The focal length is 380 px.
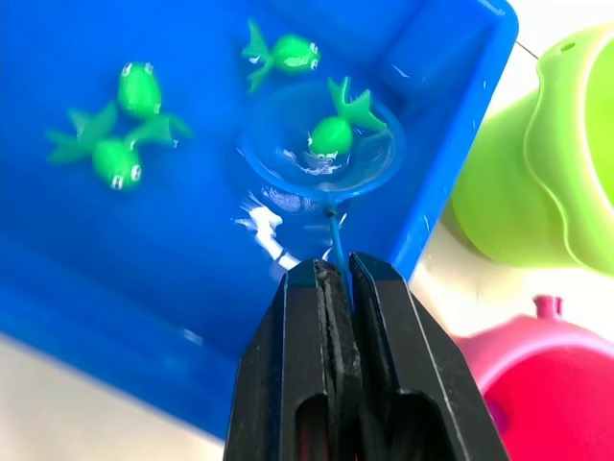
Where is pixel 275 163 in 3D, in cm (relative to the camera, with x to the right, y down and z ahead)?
(-1.4, -3.0, 17.4)

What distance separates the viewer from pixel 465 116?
0.14 meters

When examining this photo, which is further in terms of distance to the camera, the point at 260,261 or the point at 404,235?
the point at 260,261

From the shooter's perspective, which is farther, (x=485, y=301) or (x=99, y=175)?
(x=485, y=301)

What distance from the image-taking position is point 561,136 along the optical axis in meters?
0.14

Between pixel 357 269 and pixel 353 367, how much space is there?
0.97 inches

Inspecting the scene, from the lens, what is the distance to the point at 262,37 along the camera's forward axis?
18.8 cm

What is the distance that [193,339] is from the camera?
158 millimetres

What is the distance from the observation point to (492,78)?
0.502 feet

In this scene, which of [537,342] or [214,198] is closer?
[537,342]

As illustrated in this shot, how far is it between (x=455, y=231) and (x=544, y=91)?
91mm

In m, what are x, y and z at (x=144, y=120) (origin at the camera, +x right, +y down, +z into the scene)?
(-0.072, -0.048, 0.165)

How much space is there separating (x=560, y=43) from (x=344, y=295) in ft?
0.49

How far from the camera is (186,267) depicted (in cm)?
16.3

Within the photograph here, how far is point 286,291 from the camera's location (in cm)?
7.3

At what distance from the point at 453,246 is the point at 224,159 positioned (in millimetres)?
135

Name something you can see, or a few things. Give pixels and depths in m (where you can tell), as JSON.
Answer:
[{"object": "net", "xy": [321, 155]}, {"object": "green fish", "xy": [337, 133], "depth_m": 0.172}]

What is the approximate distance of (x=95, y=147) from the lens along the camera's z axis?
154 millimetres
